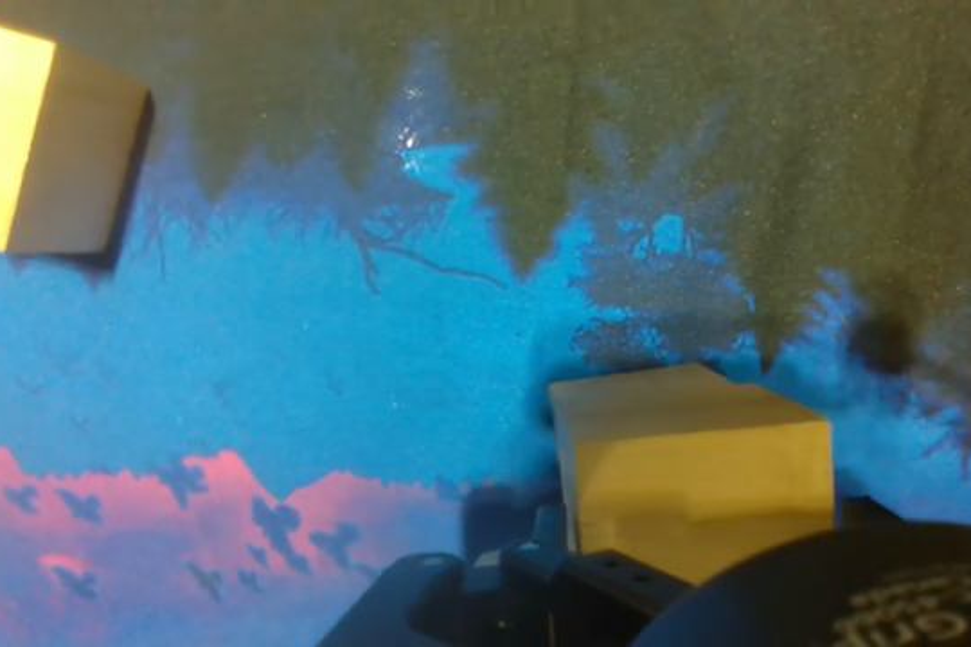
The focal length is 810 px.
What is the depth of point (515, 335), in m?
0.30
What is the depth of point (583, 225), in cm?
29.5
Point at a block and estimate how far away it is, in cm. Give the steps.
Location: (60, 105)
Endpoints: (63, 47), (63, 252)
Apparent size = 252 - 47 = 205 px
Physical size: about 6.2 cm
Distance from the camera = focal length * physical size / apparent size = 810 * 6.2 / 205 = 24.5 cm
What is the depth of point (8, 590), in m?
0.28
